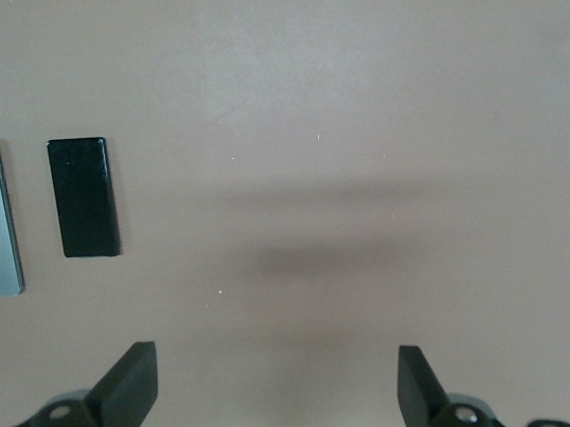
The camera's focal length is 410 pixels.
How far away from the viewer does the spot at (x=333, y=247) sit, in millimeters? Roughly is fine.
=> 559
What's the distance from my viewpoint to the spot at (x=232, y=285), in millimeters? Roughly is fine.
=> 577
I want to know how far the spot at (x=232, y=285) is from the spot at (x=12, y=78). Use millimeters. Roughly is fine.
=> 384
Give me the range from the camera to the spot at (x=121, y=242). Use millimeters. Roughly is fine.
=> 569
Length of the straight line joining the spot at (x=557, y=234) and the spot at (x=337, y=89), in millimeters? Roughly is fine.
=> 364
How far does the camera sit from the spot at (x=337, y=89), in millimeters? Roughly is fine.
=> 513
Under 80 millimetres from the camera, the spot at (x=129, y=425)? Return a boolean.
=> false
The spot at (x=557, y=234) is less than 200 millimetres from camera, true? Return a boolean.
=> false
